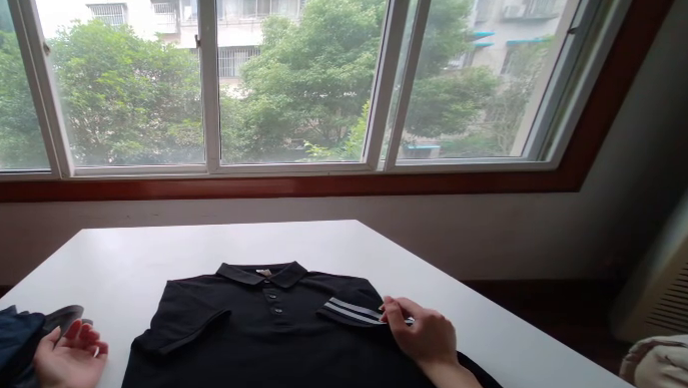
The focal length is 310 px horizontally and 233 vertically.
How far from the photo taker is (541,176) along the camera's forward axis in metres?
2.07

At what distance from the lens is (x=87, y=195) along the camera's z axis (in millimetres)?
1244

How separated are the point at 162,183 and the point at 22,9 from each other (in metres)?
1.02

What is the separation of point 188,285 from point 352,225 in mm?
606

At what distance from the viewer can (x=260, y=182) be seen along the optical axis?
1516 millimetres

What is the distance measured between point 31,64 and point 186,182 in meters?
0.89

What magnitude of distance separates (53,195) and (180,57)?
282.10 inches

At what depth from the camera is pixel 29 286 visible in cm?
44.1

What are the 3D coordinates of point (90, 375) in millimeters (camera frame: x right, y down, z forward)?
(-289, 298, 281)

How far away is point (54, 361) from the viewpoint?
262mm

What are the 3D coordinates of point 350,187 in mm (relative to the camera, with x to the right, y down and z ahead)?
(22, -41, 1695)

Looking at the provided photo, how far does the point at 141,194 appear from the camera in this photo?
1.37 meters

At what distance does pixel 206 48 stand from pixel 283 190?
88.6 cm

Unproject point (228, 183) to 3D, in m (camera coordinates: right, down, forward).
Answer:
(-0.520, -0.077, 1.447)

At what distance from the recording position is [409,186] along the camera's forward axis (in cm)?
181.8

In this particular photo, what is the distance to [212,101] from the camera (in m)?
1.22

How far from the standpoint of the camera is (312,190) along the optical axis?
1.66 meters
